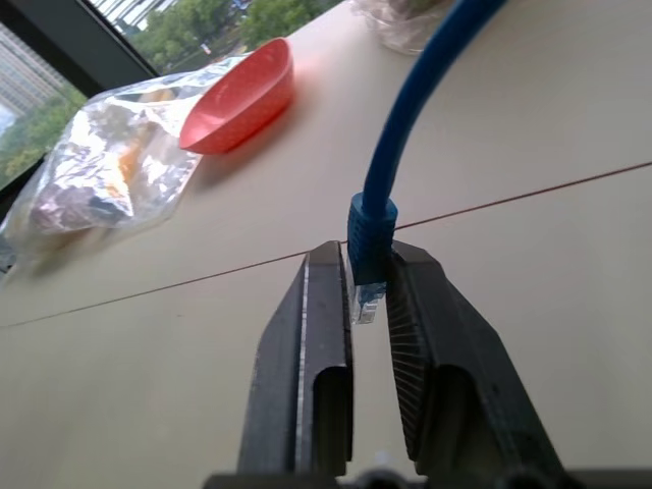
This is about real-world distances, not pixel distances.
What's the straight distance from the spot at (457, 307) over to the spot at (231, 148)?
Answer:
411 mm
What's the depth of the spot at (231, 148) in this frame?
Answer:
444 mm
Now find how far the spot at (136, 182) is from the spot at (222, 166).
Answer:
127 mm
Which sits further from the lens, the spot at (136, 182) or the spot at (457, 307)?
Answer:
the spot at (136, 182)
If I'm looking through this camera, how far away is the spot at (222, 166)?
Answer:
427 mm
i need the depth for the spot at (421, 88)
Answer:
66 mm
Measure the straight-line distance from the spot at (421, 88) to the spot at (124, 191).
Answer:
484 mm
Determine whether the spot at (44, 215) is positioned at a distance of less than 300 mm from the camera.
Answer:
no
